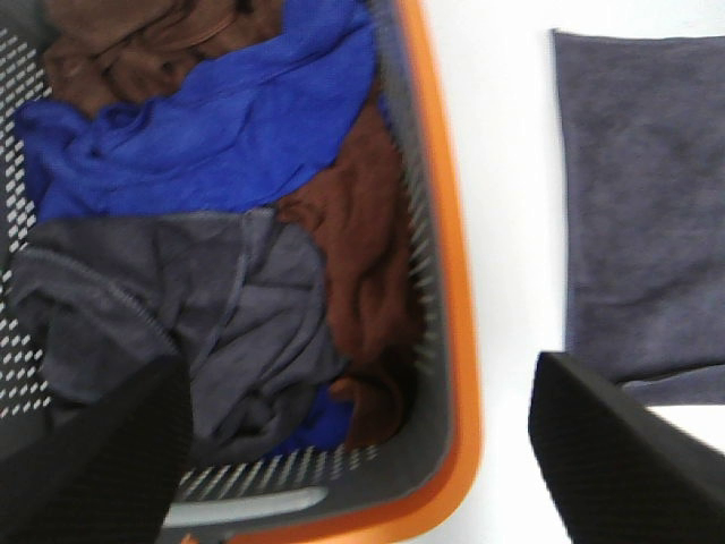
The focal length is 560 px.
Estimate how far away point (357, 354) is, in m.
0.338
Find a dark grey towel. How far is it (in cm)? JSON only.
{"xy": [222, 289], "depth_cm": 38.6}
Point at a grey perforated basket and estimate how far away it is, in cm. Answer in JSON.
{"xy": [306, 486], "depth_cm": 29.8}
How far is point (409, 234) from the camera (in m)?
0.350
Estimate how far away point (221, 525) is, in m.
0.261
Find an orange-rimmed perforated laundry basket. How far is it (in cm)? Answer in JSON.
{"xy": [389, 492], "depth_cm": 25.0}
